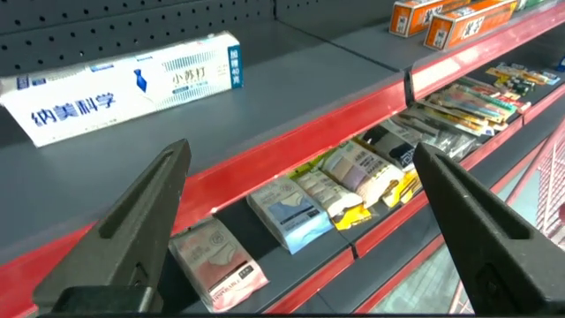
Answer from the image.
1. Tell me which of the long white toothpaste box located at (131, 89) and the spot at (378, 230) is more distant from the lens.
the spot at (378, 230)
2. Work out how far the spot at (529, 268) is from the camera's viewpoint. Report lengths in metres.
0.069 metres
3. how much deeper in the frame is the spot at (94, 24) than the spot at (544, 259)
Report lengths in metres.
0.343 metres
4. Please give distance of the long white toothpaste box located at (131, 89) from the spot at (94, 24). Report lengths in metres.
0.211 metres
